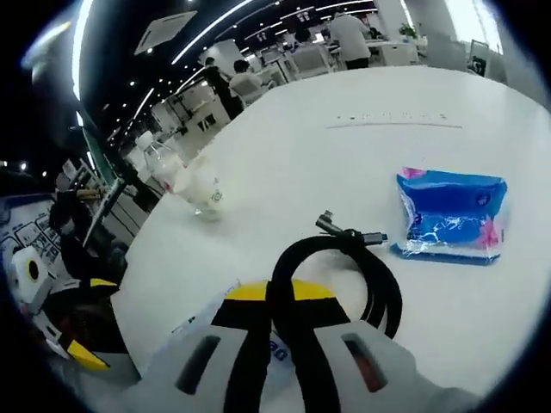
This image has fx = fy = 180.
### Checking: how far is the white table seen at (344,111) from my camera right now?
Approx. 353mm.

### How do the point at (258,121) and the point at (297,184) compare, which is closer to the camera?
The point at (297,184).

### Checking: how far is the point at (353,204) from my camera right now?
Approx. 192mm.

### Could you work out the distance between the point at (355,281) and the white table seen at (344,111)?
Approx. 360mm.

